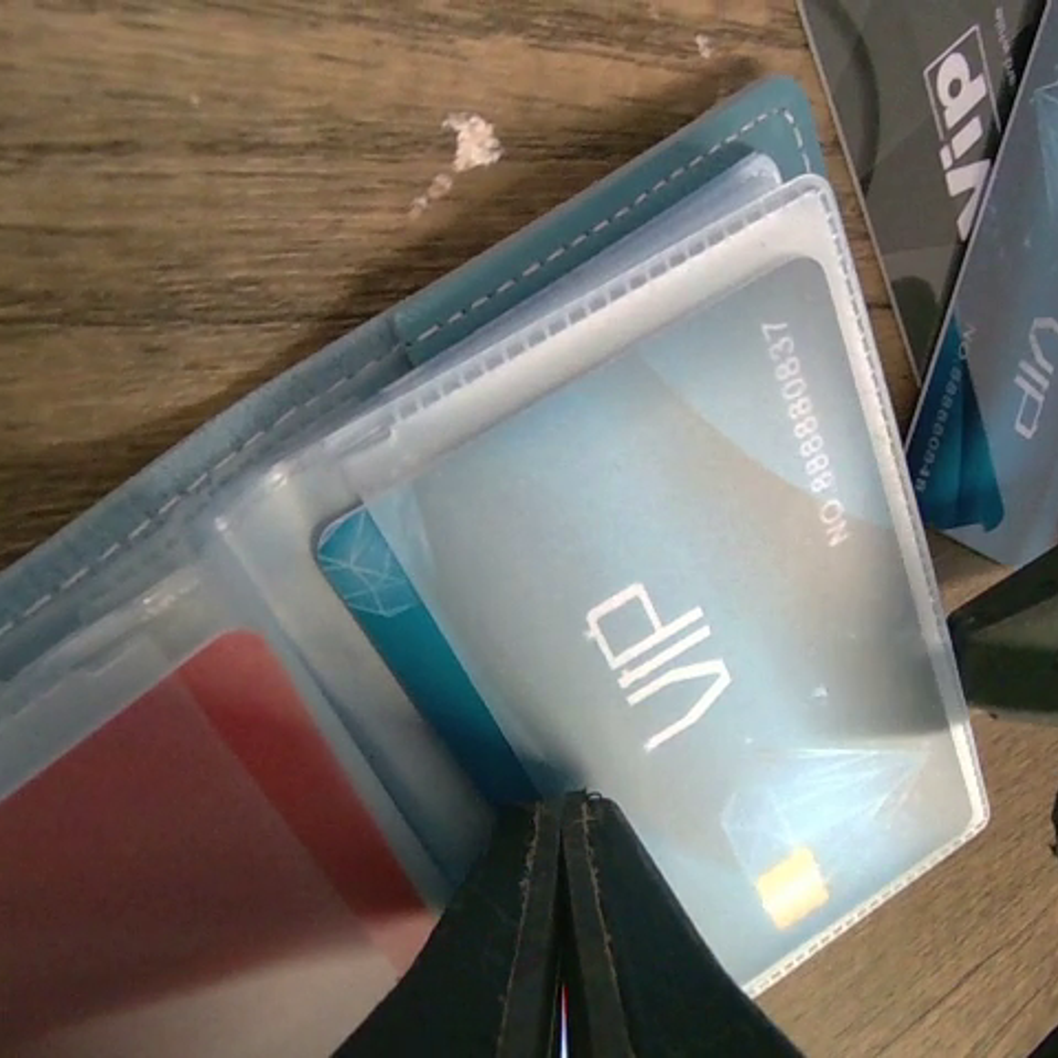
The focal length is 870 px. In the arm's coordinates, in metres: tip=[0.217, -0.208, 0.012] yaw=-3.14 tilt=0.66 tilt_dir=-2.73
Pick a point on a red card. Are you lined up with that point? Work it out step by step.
Red card: pixel (190, 891)
Going straight down, the gripper lands at: (523, 823)
Gap right in the picture ≈ -0.038 m
Gap up in the picture ≈ 0.010 m, after correcting for the viewing angle (in raw pixels, the point is below the landing spot)
Picture right, in the arm's axes = (cos(yaw), sin(yaw)) = (cos(-3.14), sin(-3.14)) = (-1.000, -0.002)
Picture up, in the arm's axes = (-sin(yaw), cos(yaw)) = (0.002, -1.000)
Move = gap right · picture right + gap up · picture up = -0.038 · (-1.000, -0.002) + 0.010 · (0.002, -1.000) = (0.038, -0.010) m
New position = tip + move = (0.217, -0.208) + (0.038, -0.010) = (0.255, -0.218) m
Length of the move = √(0.038² + (-0.010)²) = 0.039 m
Lined up (within 0.02 m)? 0.039 ≥ 0.02, so no
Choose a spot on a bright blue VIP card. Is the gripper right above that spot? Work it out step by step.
Bright blue VIP card: pixel (1043, 292)
Going straight down, the gripper lands at: (523, 823)
Gap right in the picture ≈ 0.104 m
Gap up in the picture ≈ 0.065 m
Picture right, in the arm's axes = (cos(yaw), sin(yaw)) = (cos(-3.14), sin(-3.14)) = (-1.000, -0.002)
Picture up, in the arm's axes = (-sin(yaw), cos(yaw)) = (0.002, -1.000)
Move = gap right · picture right + gap up · picture up = 0.104 · (-1.000, -0.002) + 0.065 · (0.002, -1.000) = (-0.104, -0.065) m
New position = tip + move = (0.217, -0.208) + (-0.104, -0.065) = (0.113, -0.273) m
Length of the move = √((-0.104)² + (-0.065)²) = 0.123 m
Lined up (within 0.02 m)? 0.123 ≥ 0.02, so no
